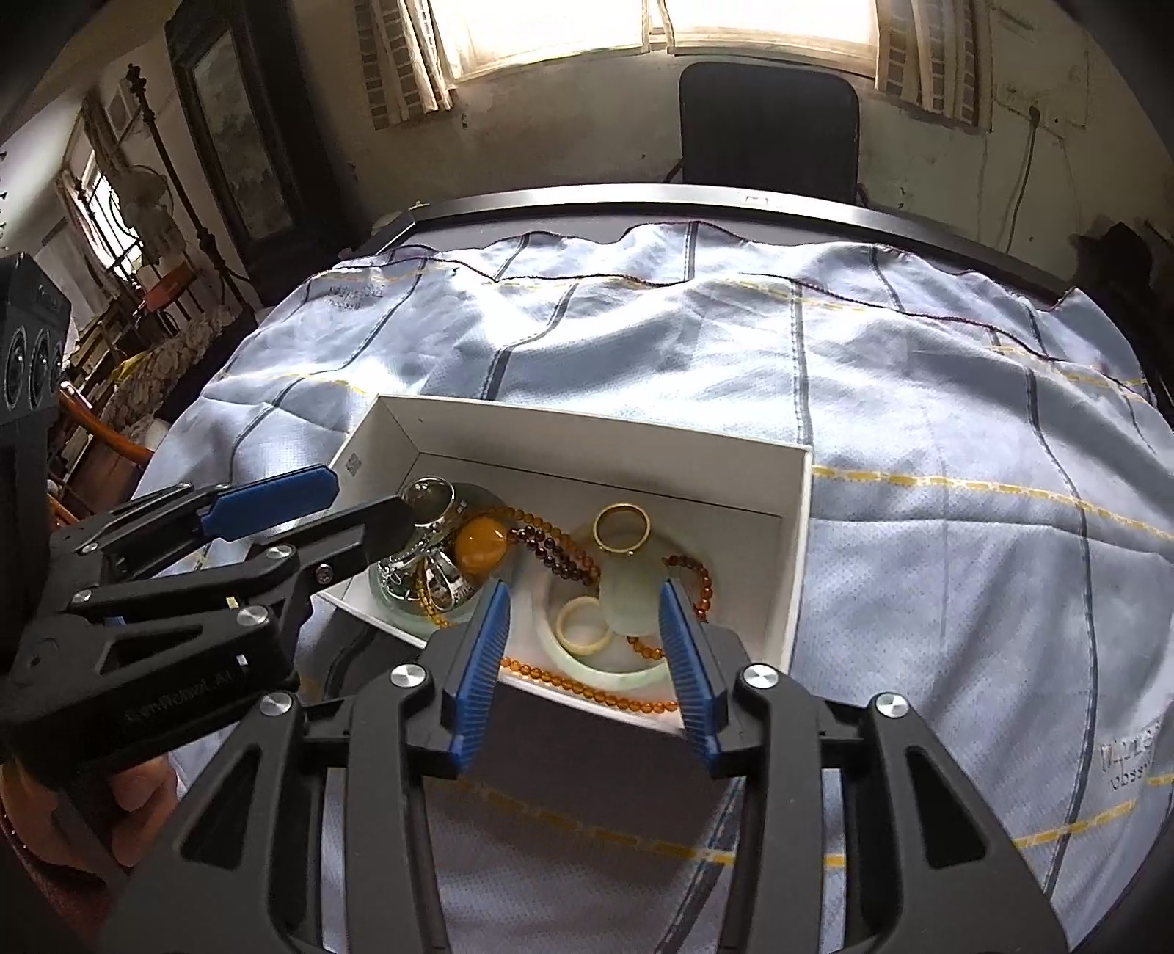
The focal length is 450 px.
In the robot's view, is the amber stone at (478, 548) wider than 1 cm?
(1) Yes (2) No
1
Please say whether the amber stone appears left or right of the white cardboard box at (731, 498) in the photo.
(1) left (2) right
1
